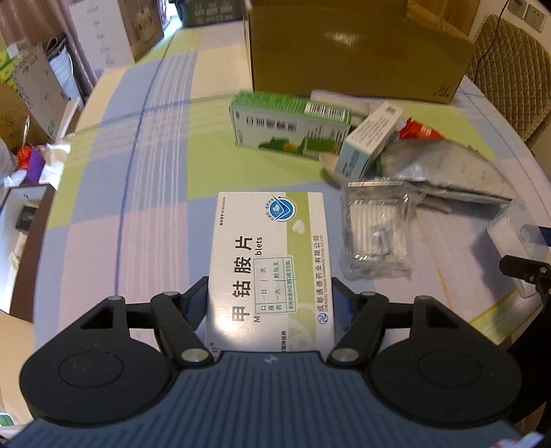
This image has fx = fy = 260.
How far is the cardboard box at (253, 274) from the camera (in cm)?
14.4
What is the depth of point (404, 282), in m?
0.197
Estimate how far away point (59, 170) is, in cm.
62.6
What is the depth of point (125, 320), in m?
0.073
